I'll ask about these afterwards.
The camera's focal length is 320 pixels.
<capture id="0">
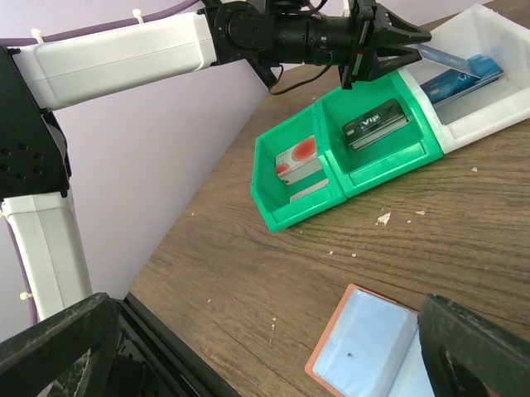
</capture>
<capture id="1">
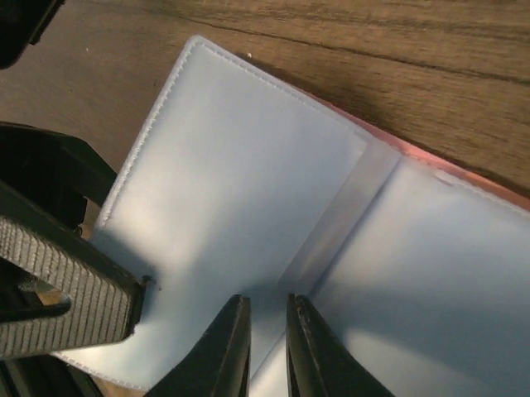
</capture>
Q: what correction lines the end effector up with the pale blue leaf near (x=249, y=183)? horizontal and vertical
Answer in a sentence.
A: Lining up the fingers on the pale blue leaf near (x=249, y=183) means moving them 5 millimeters to the left and 39 millimeters up.
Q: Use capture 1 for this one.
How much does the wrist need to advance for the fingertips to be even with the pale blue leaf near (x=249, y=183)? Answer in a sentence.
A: The approach depth from the fingertips to the pale blue leaf near (x=249, y=183) is about 7 millimeters.
